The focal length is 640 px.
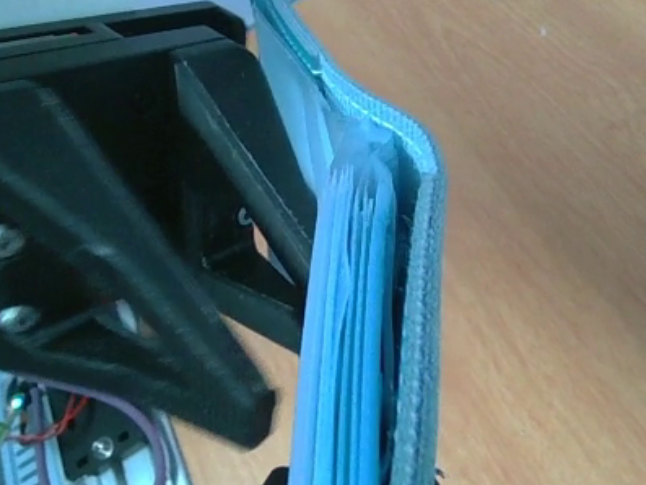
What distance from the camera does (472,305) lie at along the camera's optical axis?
0.414 metres

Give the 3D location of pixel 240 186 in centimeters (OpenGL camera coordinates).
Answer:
(-1.8, 1.2, -13.9)

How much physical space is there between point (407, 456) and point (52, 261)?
0.328 ft

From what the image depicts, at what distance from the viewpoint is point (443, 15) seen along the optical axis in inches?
21.80

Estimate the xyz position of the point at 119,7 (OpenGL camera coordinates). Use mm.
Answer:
(-51, 59, -164)

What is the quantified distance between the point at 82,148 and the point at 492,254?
13.65 inches

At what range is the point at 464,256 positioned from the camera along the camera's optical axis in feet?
1.425

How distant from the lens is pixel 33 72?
0.129 meters

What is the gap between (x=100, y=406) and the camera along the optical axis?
0.463 m

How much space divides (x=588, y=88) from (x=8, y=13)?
42.0cm

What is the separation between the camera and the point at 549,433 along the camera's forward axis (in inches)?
14.14

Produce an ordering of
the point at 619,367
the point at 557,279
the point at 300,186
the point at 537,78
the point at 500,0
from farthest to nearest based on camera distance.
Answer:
the point at 500,0 → the point at 537,78 → the point at 557,279 → the point at 619,367 → the point at 300,186

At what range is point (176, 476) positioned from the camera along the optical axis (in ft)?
1.402

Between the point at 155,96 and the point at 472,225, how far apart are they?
326 mm

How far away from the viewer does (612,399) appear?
35.6cm

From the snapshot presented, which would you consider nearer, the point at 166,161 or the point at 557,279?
the point at 166,161

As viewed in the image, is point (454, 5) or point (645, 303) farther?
point (454, 5)

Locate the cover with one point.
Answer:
[417,327]
